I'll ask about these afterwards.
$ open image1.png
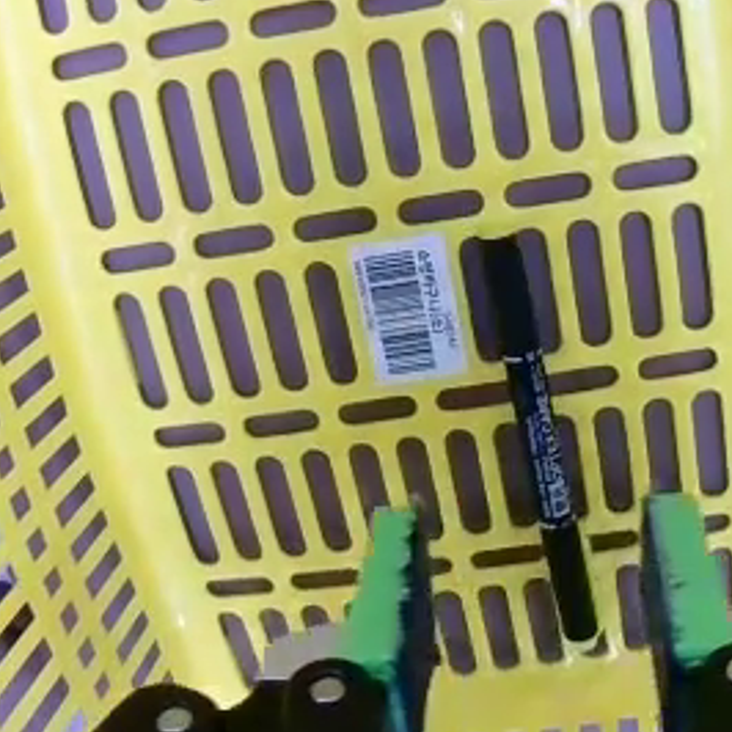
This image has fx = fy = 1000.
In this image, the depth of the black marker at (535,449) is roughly 26.0 cm.
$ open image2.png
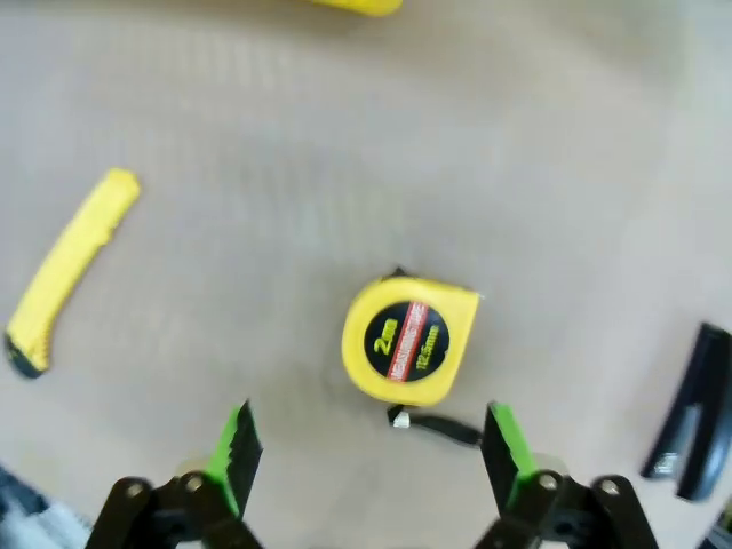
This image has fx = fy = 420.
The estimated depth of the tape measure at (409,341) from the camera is 18.7 cm.
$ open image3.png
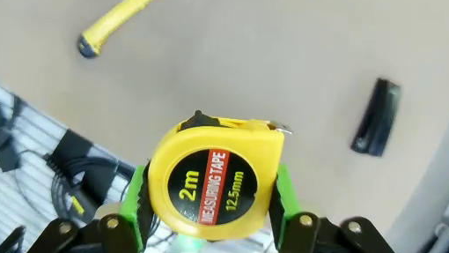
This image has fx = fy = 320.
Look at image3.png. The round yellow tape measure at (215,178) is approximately 5.3 cm in width.
